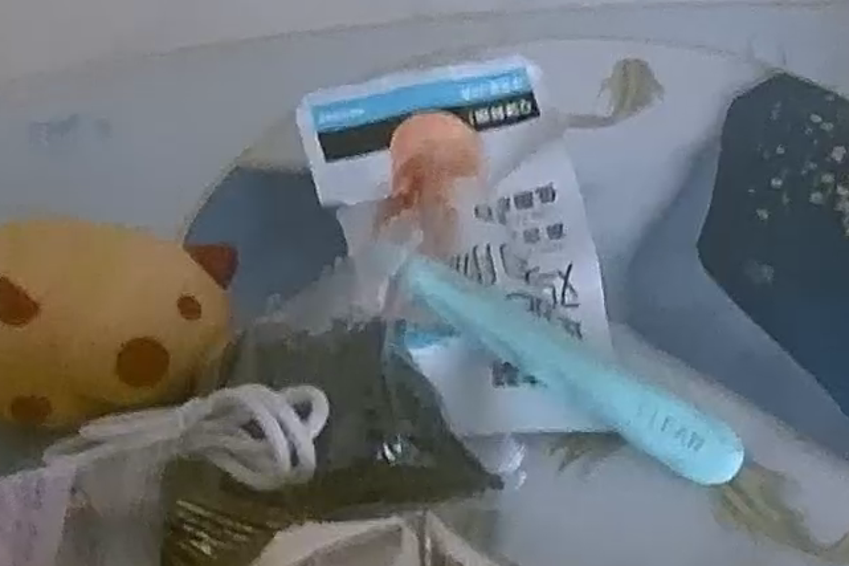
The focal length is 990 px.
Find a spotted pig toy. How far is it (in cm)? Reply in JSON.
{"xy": [43, 321], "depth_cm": 19.8}
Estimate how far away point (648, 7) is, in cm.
36.2
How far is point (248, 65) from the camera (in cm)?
34.4
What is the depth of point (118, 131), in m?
0.32
